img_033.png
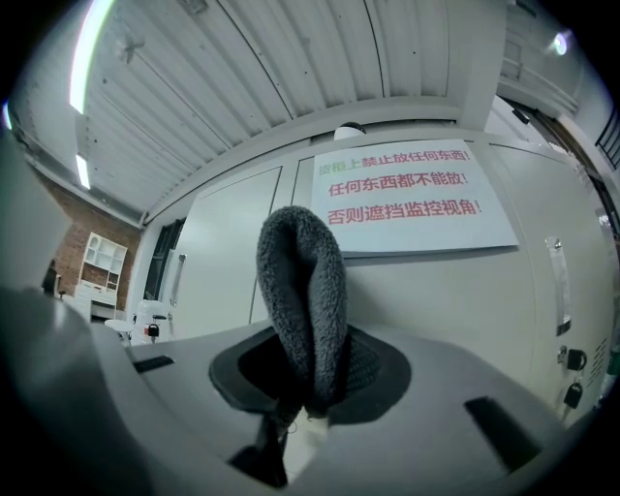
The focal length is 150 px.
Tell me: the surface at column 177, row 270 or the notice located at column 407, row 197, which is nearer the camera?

That's the notice located at column 407, row 197.

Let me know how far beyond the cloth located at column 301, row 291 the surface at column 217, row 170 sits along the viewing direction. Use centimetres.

Depth difference is 120.6 centimeters.

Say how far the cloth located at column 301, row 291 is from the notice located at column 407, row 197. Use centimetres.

They're about 13.4 centimeters apart.

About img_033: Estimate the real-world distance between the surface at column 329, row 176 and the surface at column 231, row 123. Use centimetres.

Close to 148.2 centimeters.

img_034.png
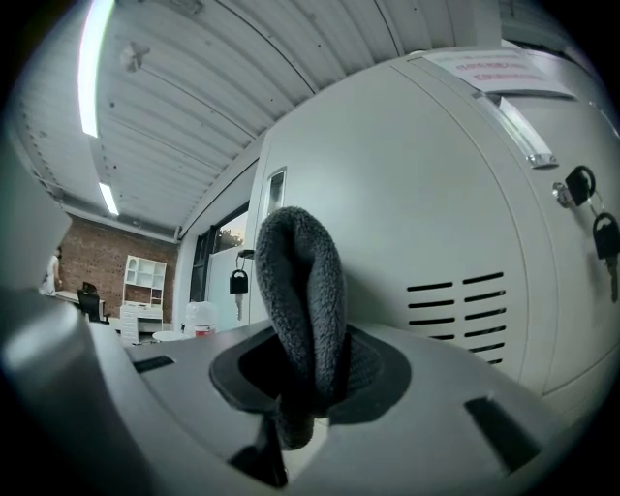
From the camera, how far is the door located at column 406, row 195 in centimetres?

The camera is 9.8 centimeters from the door located at column 406, row 195.

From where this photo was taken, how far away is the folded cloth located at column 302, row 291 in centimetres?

It's roughly 7.3 centimeters from the lens.

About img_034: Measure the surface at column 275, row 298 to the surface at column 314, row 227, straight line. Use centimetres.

That's roughly 3.9 centimeters.

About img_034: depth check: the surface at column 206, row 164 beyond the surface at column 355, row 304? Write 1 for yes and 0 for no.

1

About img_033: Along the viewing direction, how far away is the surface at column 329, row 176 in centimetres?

Somewhere near 17.3 centimeters.

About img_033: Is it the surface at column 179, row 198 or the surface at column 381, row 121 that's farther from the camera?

The surface at column 179, row 198 is the more distant one.

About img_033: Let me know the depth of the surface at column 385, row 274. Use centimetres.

Estimated at 11.4 centimeters.

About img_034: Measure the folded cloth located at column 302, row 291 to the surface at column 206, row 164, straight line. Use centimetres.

I'd say 217.5 centimeters.

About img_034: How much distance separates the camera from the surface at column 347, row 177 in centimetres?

Around 13.4 centimeters.

